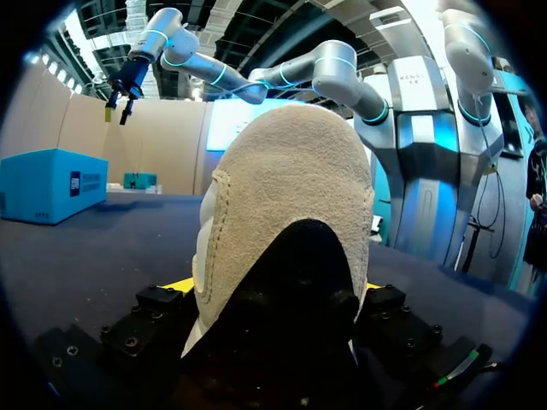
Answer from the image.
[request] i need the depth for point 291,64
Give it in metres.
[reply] 0.457 metres.
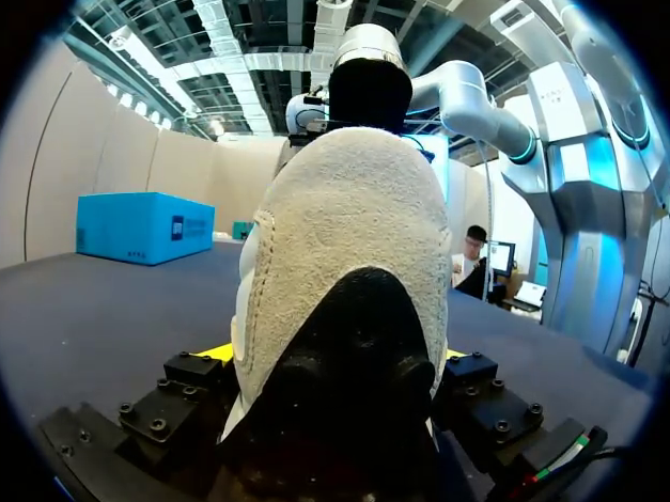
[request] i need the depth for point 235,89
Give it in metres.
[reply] 3.285 metres.
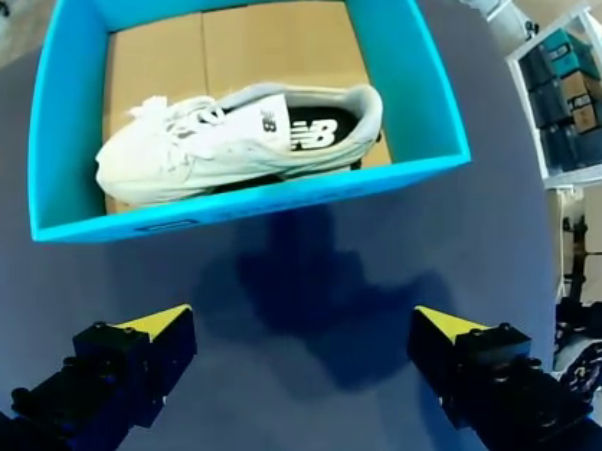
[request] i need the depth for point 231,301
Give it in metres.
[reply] 0.330 metres.
